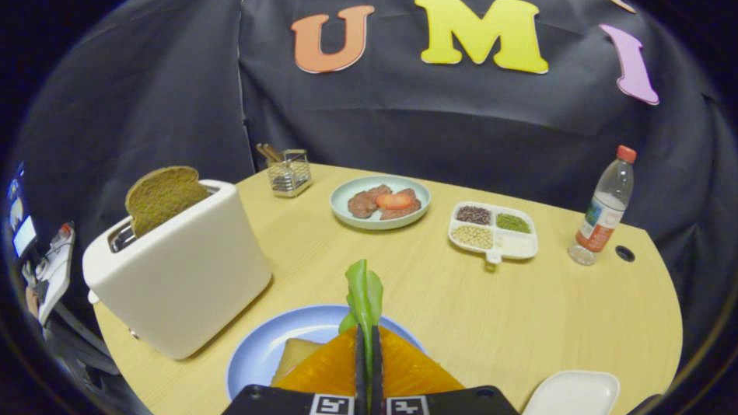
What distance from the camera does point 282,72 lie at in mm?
732

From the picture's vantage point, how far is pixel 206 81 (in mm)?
673

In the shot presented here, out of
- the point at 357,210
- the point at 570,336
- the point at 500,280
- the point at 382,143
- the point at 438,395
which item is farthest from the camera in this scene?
the point at 382,143

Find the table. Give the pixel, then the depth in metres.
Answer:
[575, 325], 0.200 metres

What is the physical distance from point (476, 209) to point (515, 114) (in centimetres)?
34.4

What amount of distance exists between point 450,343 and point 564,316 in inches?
6.66

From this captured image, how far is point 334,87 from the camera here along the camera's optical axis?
0.71m

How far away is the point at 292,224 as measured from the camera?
47.6cm

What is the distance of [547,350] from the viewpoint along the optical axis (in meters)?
0.18

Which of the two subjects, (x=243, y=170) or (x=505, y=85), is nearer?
(x=505, y=85)

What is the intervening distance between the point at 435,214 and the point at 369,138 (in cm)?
40.3

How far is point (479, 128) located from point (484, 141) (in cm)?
4.4

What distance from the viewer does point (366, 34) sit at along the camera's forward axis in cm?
58.3

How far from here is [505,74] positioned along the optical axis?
49.1cm

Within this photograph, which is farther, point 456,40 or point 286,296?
point 456,40

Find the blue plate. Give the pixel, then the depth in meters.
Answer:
(264, 345), 0.210 meters

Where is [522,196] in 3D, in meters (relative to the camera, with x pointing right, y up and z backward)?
(0.440, 0.044, -0.625)

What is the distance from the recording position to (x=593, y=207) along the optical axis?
0.888ft

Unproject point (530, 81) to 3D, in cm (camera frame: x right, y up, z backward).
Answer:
(41.1, 38.5, -46.4)
